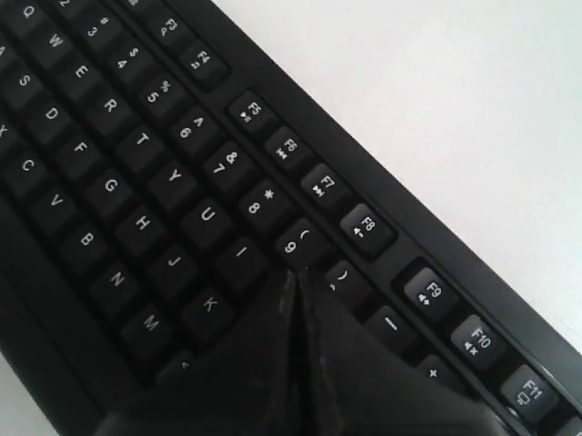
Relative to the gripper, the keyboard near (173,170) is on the left.
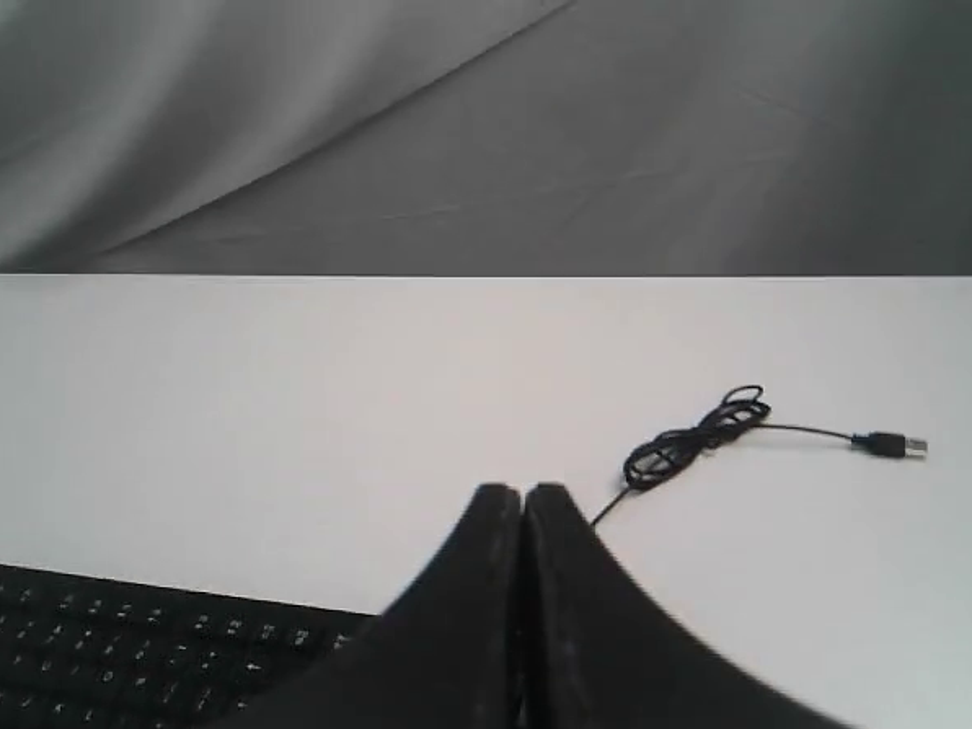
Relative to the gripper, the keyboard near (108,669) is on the left.
